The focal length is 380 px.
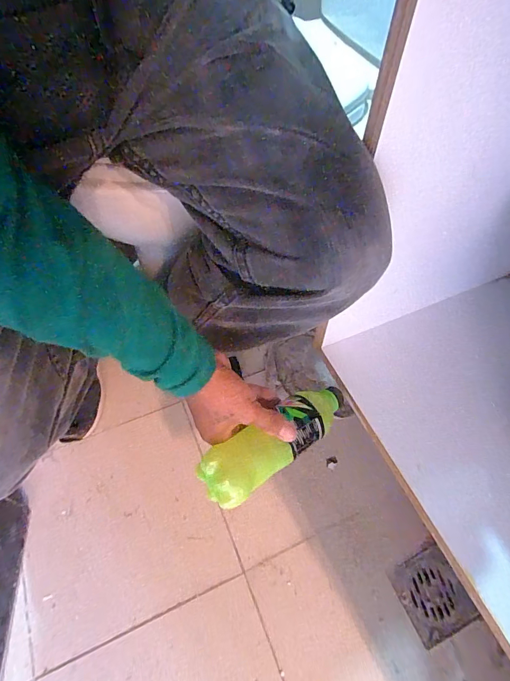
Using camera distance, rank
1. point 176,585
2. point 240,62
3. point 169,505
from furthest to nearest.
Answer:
1. point 169,505
2. point 176,585
3. point 240,62

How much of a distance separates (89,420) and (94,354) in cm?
41.6

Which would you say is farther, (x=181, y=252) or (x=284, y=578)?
(x=284, y=578)

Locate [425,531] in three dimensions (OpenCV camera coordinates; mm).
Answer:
(268, 301, 598)

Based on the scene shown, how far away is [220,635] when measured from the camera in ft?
1.74

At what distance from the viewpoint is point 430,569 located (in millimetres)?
573

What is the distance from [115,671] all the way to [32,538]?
221mm

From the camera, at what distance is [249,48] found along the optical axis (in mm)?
289

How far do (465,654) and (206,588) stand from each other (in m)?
0.36

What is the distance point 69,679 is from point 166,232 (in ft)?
1.96

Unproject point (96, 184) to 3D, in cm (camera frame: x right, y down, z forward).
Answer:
(-17.6, -17.3, 42.1)

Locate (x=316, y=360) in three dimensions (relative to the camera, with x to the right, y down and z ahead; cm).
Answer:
(12.1, 4.0, 75.2)

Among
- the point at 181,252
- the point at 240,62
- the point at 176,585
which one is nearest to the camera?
the point at 240,62

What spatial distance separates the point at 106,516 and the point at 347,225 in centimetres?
58.3

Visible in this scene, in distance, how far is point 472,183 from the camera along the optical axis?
66.7 centimetres

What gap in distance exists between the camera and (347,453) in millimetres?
667

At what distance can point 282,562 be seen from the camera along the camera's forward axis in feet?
1.90

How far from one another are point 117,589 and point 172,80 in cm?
64.0

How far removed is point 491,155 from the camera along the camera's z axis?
0.64 meters

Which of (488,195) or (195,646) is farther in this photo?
(488,195)

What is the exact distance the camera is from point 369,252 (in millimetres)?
293

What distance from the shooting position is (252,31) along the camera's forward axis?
0.956ft
